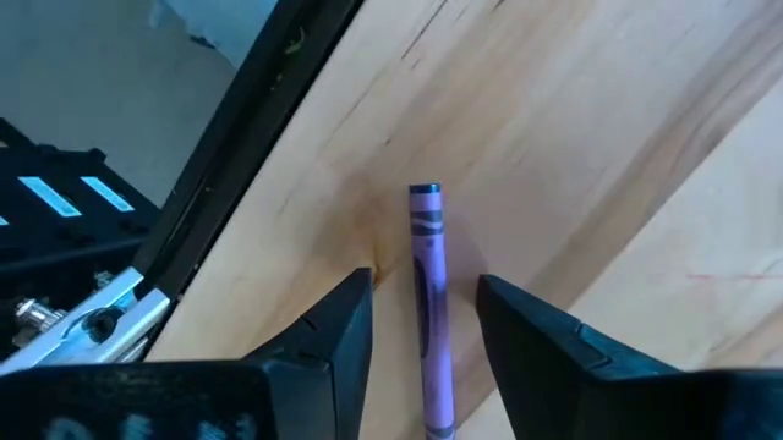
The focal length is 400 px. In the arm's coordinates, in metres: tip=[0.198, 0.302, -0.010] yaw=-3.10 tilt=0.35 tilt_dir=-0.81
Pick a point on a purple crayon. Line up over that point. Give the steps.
Purple crayon: at (428, 293)
Going straight down, the gripper lands at: (438, 287)
Gap right in the image ≈ -0.002 m
Gap up in the image ≈ -0.001 m
Image right, in the arm's axes = (cos(yaw), sin(yaw)) = (cos(-3.10), sin(-3.10)) = (-0.999, -0.042)
Image up, in the arm's axes = (-sin(yaw), cos(yaw)) = (0.042, -0.999)
Move = gap right * image right + gap up * image up = -0.002 * (-0.999, -0.042) + (-0.001) * (0.042, -0.999) = (0.002, 0.001) m
Target = tip + move = (0.198, 0.302) + (0.002, 0.001) = (0.200, 0.303) m
Distance to move = sqrt(0.002^2 + 0.001^2) = 0.002 m
Lined up already (within 0.02 m)? 0.002 < 0.02, so yes
